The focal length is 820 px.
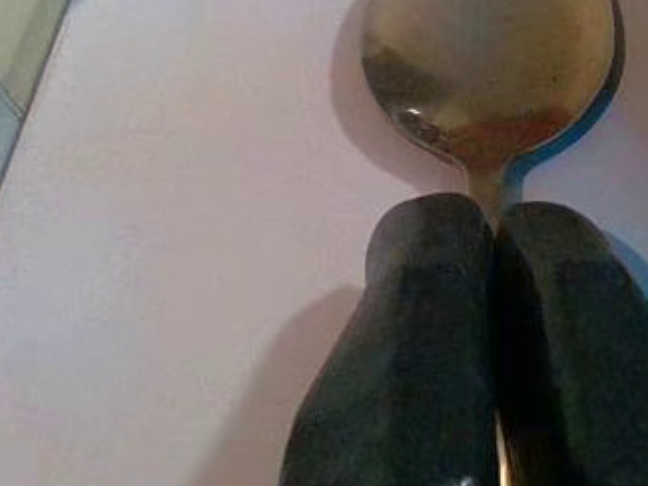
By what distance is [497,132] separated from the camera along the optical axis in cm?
11.6

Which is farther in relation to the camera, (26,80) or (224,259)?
(26,80)

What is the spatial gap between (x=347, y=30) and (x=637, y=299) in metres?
0.080

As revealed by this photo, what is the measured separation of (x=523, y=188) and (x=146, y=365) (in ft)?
0.187

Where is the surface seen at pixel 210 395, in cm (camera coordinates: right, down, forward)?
(-1.4, 1.9, 10.9)

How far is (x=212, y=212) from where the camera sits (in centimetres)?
12.5

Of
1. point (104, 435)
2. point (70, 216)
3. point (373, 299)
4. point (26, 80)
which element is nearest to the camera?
point (373, 299)

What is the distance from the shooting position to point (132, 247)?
0.125 meters

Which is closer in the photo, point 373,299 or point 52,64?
point 373,299

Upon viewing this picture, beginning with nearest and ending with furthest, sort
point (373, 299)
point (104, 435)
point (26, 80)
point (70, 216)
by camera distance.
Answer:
point (373, 299) → point (104, 435) → point (70, 216) → point (26, 80)

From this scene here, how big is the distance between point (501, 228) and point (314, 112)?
0.150 feet

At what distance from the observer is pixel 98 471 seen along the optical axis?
0.353 feet

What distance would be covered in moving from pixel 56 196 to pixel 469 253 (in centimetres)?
7.7

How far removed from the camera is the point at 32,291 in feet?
0.413

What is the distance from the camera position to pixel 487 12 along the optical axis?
122 millimetres

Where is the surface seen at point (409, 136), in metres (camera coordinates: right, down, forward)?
(0.013, -0.016, 0.119)

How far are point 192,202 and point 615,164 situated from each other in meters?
0.063

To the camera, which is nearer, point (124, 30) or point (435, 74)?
point (435, 74)

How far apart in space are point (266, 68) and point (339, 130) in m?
0.021

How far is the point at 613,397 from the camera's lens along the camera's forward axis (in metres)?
0.064

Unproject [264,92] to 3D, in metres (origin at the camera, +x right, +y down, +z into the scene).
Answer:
(-0.010, -0.025, 0.135)

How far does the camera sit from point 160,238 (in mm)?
125

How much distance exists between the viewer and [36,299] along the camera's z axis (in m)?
0.125
